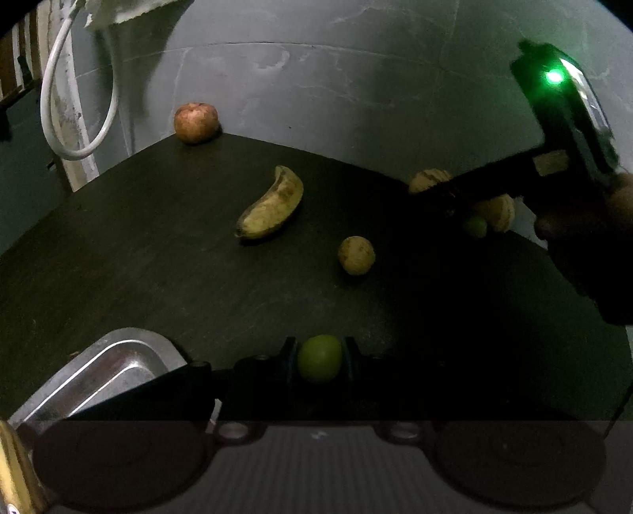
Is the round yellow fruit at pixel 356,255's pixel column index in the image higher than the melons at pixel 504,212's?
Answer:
No
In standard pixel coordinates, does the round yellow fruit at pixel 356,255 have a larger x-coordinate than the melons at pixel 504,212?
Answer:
No
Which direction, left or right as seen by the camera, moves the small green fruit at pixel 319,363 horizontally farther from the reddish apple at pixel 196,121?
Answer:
Right
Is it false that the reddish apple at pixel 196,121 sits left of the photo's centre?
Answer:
No
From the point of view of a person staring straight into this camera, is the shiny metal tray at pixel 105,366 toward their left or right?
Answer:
Right
